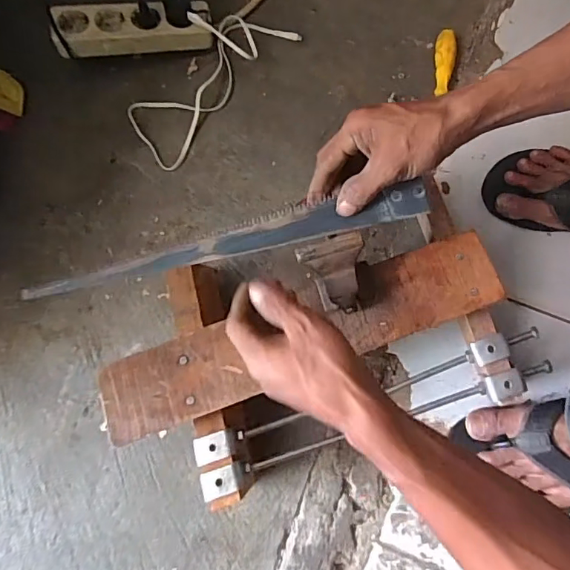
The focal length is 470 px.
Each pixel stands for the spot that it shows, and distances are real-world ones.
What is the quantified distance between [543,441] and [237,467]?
0.32 m

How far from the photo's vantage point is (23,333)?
675 mm

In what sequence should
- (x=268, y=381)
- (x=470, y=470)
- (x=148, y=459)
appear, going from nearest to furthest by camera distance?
(x=470, y=470)
(x=268, y=381)
(x=148, y=459)

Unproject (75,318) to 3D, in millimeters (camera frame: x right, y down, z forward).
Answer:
(-253, 30, 670)

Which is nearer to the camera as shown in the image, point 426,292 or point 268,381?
point 268,381

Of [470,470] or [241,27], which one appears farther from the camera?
[241,27]

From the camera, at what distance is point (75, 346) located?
66.5 cm

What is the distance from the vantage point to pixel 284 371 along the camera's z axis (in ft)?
1.19

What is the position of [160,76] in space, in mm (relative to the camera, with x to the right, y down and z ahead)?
(-175, -303, 677)

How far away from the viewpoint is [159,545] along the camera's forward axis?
0.62 m

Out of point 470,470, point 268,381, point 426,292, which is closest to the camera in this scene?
point 470,470

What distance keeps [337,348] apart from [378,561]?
0.33 m

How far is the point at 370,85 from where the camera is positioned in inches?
25.10

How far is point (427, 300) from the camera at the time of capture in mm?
480

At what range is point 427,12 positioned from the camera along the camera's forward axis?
647 mm

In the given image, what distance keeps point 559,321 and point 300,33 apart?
54.1 centimetres

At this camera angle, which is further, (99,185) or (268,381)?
(99,185)

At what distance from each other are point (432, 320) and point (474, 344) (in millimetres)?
59

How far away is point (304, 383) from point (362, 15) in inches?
22.42

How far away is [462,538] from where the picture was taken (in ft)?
1.04

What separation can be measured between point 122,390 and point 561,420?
0.45 meters

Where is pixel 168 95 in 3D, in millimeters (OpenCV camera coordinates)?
(-163, -274, 674)

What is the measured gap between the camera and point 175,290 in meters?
0.57
